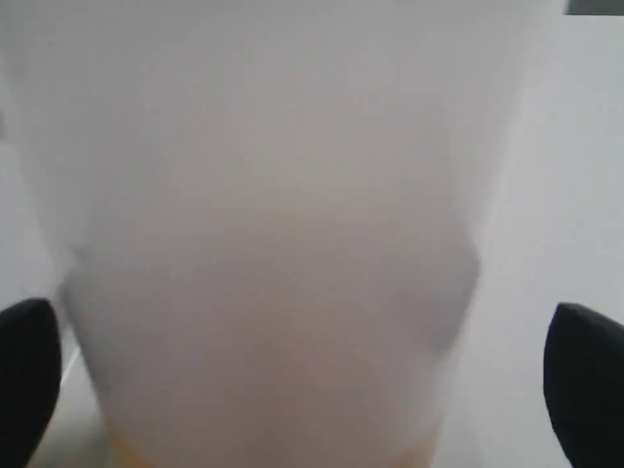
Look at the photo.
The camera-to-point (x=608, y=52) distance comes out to 401 millimetres.
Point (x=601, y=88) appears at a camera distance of 352 millimetres.
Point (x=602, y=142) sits 301 millimetres from the camera.
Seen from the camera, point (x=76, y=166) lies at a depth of 243 millimetres.
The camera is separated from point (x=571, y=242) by 236 millimetres.
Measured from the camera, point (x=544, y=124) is 313 millimetres away.
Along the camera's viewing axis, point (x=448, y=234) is 234 millimetres out.
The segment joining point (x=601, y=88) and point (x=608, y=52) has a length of 67 millimetres.
